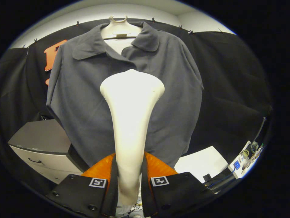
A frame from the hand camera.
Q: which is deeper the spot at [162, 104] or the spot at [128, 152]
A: the spot at [162, 104]
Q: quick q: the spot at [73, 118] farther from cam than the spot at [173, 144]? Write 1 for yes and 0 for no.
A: 0
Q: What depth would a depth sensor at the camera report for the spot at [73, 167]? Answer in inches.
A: 9.6 inches
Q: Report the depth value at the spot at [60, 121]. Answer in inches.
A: 7.4 inches
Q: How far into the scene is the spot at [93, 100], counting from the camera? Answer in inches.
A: 8.7 inches
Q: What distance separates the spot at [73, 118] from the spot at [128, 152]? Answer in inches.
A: 8.3 inches
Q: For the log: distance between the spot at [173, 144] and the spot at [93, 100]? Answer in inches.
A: 11.7 inches
